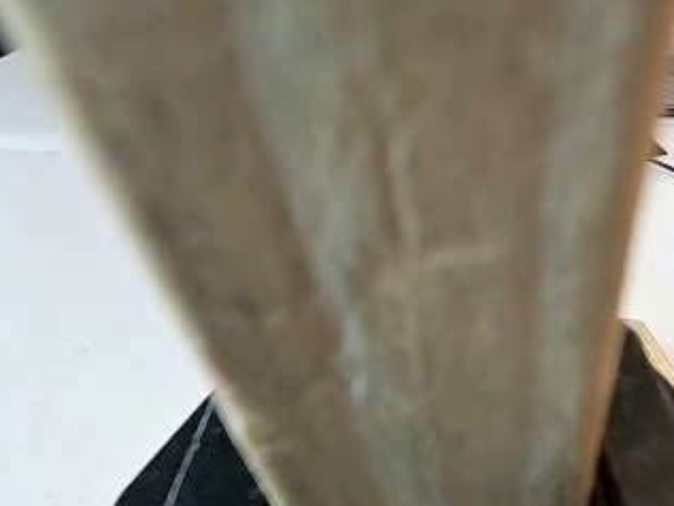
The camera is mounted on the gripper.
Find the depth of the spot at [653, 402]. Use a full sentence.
Seen from the camera, the spot at [653, 402] lies at a depth of 0.061 m.
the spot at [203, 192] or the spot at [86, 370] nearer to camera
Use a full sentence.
Comparing the spot at [203, 192] and the spot at [86, 370], the smaller distance from the camera belongs to the spot at [203, 192].
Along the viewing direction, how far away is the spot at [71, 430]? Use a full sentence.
The spot at [71, 430] appears at a camera distance of 0.248 m.
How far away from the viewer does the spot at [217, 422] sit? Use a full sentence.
The distance between the lens and the spot at [217, 422] is 0.068 m.
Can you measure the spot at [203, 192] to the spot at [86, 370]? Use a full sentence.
As the crow flies, the spot at [203, 192] to the spot at [86, 370] is 0.252 m.
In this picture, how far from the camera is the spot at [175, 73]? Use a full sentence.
Relative to the camera, the spot at [175, 73] sits at a depth of 0.043 m.
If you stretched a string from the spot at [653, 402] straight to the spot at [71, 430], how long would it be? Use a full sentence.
Measured point to point, the spot at [653, 402] and the spot at [71, 430] are 0.231 m apart.
